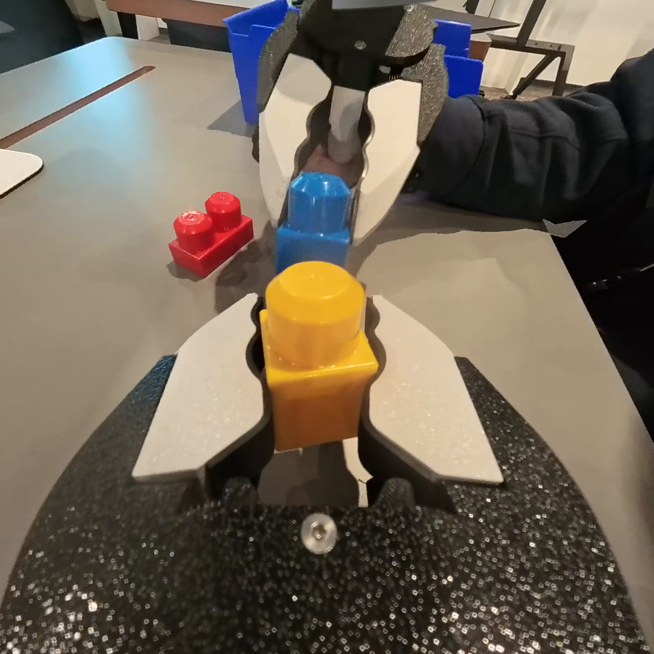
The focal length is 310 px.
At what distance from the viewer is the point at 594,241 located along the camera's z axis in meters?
0.292

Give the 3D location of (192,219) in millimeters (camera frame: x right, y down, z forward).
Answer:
(-96, -77, 214)

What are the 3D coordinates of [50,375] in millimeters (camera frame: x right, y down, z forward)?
(-162, 29, 174)

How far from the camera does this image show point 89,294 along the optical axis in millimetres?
212

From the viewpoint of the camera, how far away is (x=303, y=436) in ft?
0.325

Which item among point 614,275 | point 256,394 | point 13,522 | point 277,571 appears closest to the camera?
point 277,571

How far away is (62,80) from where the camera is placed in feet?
1.451

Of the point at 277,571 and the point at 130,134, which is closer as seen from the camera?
the point at 277,571

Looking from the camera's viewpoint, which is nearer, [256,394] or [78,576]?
[78,576]

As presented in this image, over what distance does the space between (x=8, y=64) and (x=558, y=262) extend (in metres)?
1.130

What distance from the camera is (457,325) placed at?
23.0 centimetres

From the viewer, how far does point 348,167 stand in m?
0.207

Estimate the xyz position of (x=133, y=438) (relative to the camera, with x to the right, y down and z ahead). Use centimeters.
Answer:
(-4.3, 2.5, 6.7)

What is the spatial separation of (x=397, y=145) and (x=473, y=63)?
26.5 cm

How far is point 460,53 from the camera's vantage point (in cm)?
44.8

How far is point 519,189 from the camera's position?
296 mm

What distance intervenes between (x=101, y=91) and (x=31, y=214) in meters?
0.315

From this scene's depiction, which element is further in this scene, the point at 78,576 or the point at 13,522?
the point at 13,522

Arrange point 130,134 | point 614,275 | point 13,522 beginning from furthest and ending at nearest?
point 130,134, point 614,275, point 13,522

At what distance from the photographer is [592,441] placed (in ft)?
0.615

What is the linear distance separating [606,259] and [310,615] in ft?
1.157

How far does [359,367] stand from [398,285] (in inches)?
6.99

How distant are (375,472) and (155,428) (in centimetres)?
5.3
